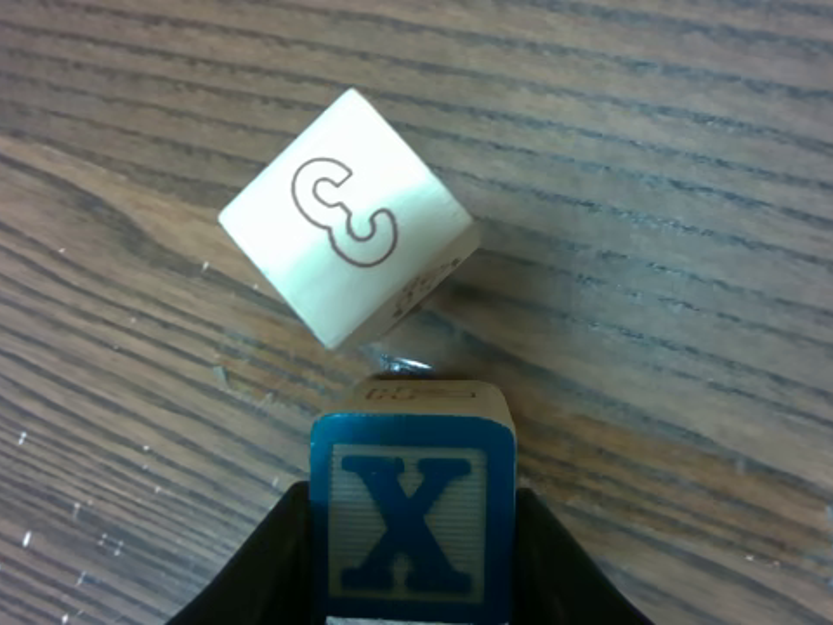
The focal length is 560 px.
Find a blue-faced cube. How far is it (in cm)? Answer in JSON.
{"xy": [413, 445], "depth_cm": 8.2}
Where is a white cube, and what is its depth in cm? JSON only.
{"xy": [353, 228], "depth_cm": 8.7}
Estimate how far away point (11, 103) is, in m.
0.129
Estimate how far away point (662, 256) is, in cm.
11.1
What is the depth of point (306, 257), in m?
0.088
